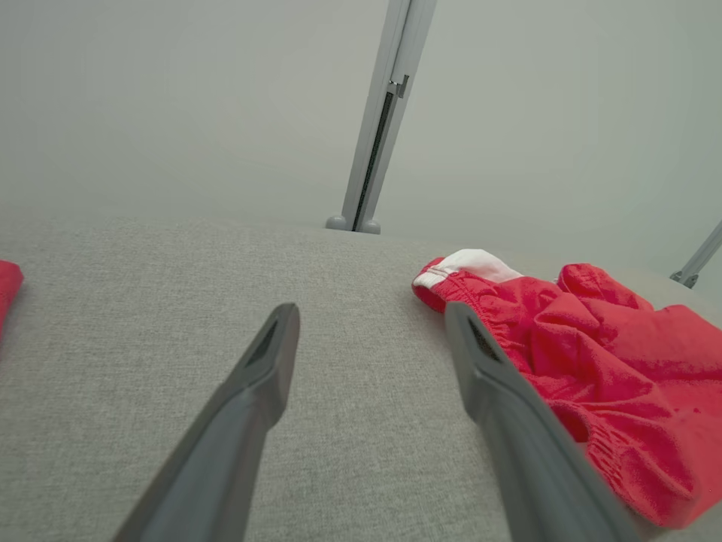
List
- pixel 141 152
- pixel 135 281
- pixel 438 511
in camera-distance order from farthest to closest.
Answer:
pixel 141 152 → pixel 135 281 → pixel 438 511

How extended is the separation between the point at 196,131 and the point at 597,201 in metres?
0.834

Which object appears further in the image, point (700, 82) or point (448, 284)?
point (700, 82)

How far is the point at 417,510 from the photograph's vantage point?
0.156m

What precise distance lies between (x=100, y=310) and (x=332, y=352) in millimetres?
135

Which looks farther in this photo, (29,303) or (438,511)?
(29,303)

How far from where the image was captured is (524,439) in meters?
0.062

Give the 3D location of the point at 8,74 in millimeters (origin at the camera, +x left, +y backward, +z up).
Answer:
(472, -503, 264)

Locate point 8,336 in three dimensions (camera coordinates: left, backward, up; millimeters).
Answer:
(177, -187, -33)

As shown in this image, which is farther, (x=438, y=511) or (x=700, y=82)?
(x=700, y=82)

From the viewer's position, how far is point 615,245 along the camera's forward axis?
2.990 feet

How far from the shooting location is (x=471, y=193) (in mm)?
751

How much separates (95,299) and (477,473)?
0.772 ft

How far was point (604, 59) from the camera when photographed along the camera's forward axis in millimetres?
643

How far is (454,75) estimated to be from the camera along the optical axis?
0.619 meters

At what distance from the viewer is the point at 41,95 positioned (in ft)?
1.724

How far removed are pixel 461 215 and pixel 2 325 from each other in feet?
2.384

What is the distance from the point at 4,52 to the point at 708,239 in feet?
5.044

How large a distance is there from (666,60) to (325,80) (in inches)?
25.58

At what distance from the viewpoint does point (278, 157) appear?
0.641m

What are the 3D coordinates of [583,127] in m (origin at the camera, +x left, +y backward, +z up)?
(-0.441, -0.712, 0.285)

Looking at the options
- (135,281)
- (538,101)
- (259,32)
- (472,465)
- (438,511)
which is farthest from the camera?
(538,101)

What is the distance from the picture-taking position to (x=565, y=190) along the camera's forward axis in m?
0.789
